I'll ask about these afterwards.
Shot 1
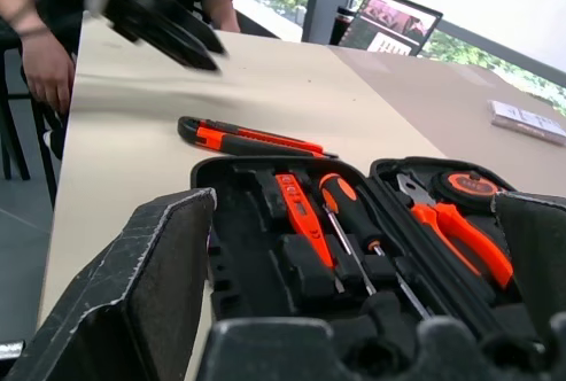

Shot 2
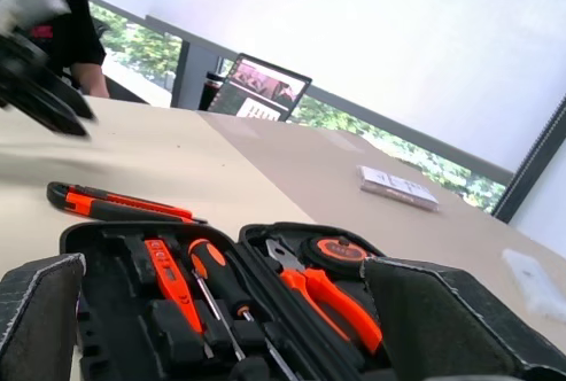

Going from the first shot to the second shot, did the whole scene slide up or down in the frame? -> Down
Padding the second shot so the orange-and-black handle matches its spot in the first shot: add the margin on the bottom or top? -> Bottom
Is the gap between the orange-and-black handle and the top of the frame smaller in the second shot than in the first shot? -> No
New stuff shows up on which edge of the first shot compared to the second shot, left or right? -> Left
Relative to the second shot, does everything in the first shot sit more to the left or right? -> Right
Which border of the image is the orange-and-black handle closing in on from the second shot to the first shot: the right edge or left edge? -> Right edge
